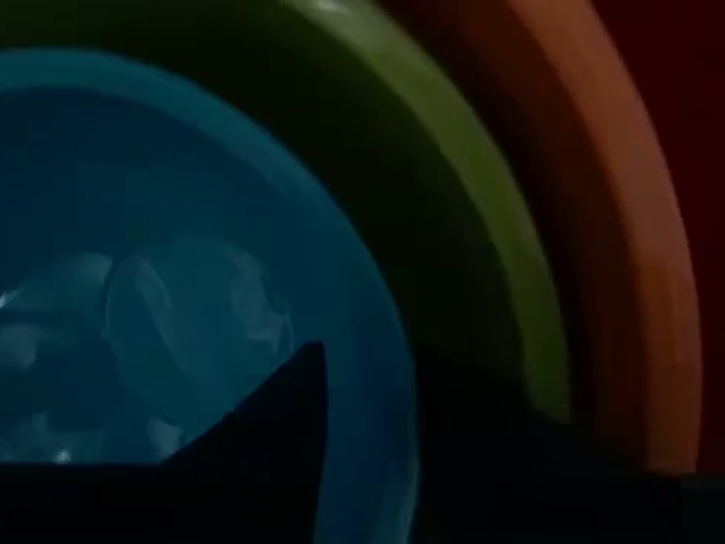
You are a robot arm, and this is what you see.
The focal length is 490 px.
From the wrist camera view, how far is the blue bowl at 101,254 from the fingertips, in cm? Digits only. 7.7
